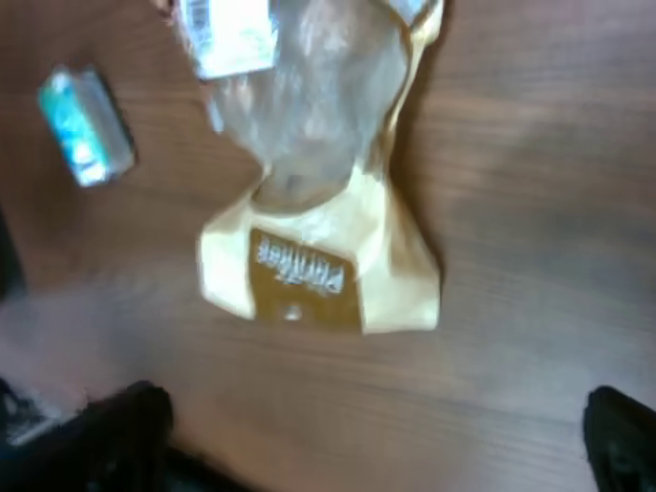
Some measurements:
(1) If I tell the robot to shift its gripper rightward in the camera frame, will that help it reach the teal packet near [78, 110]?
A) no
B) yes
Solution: A
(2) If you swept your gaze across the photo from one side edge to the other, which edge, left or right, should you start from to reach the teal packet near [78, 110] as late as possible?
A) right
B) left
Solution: A
